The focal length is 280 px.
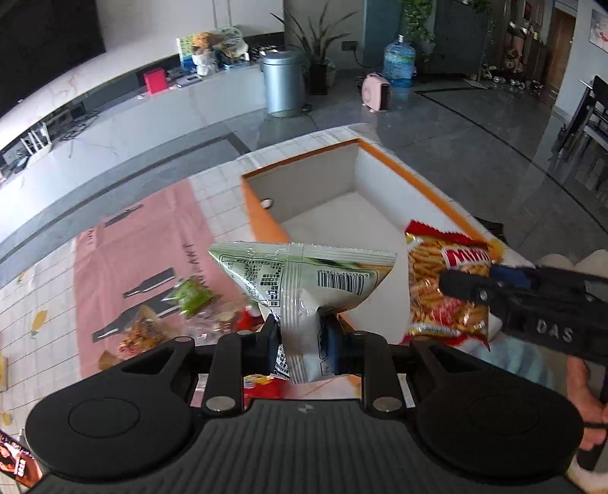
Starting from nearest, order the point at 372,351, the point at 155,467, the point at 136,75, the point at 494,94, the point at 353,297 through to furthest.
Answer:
the point at 155,467 → the point at 372,351 → the point at 353,297 → the point at 136,75 → the point at 494,94

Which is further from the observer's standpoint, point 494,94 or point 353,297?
point 494,94

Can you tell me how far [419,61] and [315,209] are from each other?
248.4 centimetres

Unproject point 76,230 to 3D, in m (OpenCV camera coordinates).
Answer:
(-1.111, -0.114, 1.048)

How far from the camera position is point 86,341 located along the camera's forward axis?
328 millimetres

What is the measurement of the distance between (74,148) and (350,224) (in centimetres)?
159.6

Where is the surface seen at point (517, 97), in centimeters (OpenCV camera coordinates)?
(273.7, -201.9, 245.6)

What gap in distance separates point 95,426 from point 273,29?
2.14 metres

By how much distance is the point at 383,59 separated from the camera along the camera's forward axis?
208.2 centimetres

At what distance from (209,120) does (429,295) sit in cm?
172.9

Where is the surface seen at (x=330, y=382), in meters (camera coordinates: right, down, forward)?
(0.030, 0.151, 0.309)

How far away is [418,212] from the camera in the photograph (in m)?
0.40

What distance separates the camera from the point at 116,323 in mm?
350

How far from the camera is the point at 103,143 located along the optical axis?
1214 mm

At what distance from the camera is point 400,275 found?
1.313 feet

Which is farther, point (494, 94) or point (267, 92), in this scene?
point (494, 94)

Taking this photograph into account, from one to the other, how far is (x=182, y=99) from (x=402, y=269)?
1.56m

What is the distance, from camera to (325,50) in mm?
1596

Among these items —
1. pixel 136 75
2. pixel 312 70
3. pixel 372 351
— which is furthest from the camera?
pixel 312 70

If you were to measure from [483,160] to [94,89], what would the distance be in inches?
93.46

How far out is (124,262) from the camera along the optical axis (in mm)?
421

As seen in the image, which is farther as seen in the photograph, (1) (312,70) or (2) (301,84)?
(1) (312,70)

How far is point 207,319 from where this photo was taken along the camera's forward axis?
0.34 metres
